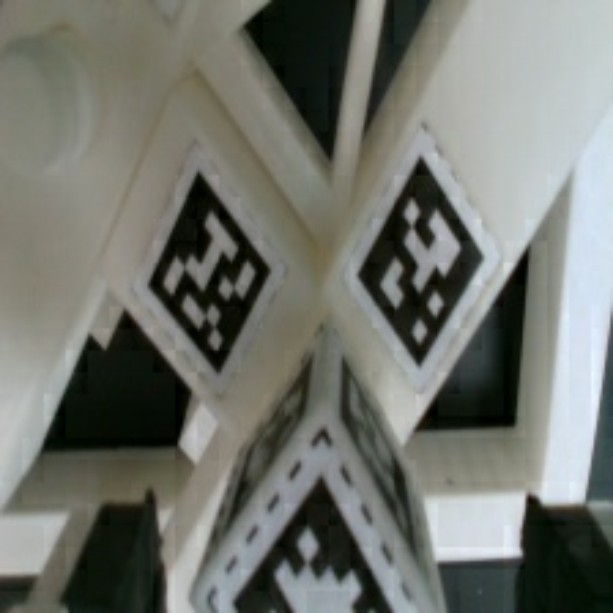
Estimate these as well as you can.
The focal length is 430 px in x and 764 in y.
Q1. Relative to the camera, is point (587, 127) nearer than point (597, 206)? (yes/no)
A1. yes

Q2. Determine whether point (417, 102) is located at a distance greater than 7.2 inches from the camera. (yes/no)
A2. no

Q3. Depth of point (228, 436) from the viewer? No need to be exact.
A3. 4 inches

